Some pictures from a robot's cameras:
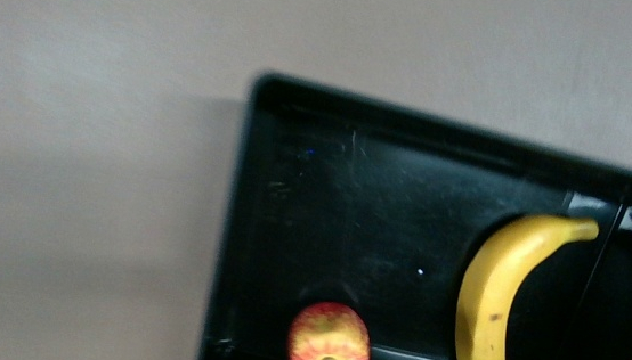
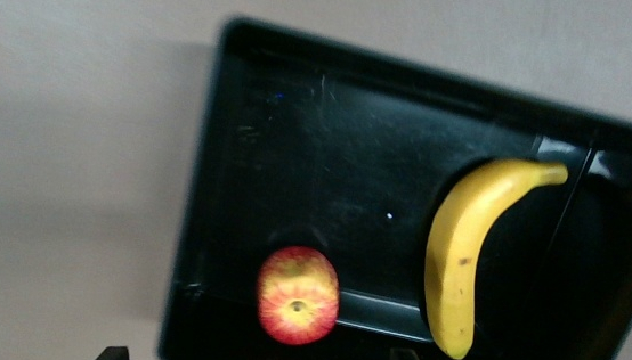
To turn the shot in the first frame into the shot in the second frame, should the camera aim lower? yes
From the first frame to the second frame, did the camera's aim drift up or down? down
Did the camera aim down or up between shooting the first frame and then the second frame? down
